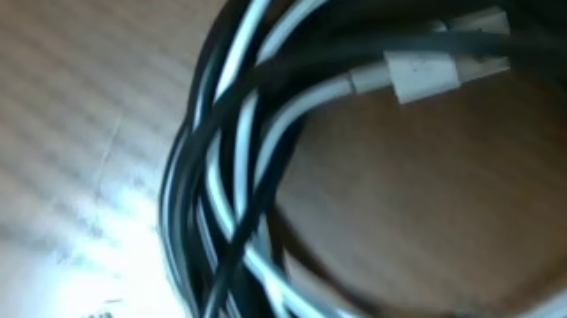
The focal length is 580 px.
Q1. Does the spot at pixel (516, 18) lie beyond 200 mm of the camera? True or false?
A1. false

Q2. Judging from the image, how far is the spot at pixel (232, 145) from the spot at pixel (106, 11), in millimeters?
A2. 47 mm

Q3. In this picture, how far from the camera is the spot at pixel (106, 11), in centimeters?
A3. 14.3 cm

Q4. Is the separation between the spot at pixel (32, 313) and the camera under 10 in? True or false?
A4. true

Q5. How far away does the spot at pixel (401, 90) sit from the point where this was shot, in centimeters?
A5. 14.0 cm

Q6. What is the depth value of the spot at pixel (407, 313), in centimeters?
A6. 15.4 cm

